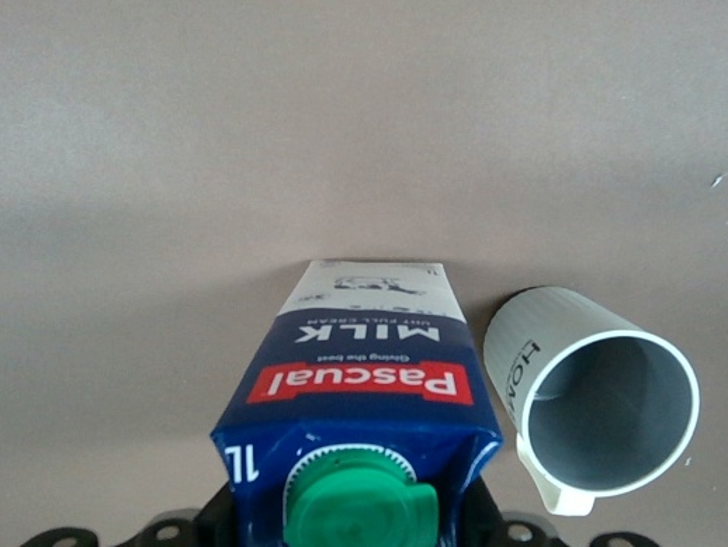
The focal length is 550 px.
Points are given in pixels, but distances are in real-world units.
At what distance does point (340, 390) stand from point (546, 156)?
223 millimetres

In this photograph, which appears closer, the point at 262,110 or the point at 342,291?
the point at 342,291

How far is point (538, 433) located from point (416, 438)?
19.3cm

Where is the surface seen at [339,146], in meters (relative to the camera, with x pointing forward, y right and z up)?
(0.307, -0.013, 0.070)

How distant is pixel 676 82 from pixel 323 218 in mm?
213

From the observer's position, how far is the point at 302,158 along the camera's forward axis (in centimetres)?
30.8

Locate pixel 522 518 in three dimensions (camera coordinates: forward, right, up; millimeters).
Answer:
(117, 35, -55)

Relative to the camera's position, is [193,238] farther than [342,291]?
Yes

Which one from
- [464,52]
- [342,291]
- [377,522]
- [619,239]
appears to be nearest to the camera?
[377,522]

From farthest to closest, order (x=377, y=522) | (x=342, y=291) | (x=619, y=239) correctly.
(x=619, y=239) > (x=342, y=291) > (x=377, y=522)

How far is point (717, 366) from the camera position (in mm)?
334

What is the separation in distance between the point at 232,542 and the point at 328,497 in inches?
1.18

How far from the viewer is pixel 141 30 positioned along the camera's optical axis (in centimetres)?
29.6

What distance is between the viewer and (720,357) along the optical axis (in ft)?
1.091

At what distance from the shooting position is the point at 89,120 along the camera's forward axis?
0.305 m

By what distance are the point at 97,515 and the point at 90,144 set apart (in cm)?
23.4

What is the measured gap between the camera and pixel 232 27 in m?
0.295

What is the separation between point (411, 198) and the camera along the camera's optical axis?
31.2 centimetres

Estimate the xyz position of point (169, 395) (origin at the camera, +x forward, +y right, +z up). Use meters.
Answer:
(0.338, -0.119, -0.075)

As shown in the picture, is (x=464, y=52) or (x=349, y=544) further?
(x=464, y=52)

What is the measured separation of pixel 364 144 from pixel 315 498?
8.84 inches

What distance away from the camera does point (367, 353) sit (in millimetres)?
163

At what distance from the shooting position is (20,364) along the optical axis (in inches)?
13.13
